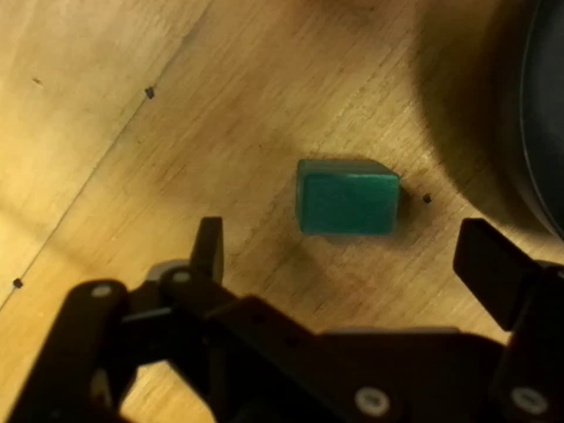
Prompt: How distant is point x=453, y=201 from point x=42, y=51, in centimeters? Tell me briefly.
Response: Taking depth into account, point x=42, y=51 and point x=453, y=201 are 24.6 cm apart.

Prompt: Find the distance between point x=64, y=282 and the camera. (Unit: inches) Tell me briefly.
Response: Point x=64, y=282 is at a depth of 10.8 in.

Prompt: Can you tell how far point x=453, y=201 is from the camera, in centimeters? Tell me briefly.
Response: The depth of point x=453, y=201 is 24.8 cm.

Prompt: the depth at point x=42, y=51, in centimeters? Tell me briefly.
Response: Measured from the camera, point x=42, y=51 is 23.8 cm away.

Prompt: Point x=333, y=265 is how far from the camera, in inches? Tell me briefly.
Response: The distance between the lens and point x=333, y=265 is 10.2 in.

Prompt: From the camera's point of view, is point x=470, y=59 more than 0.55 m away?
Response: no

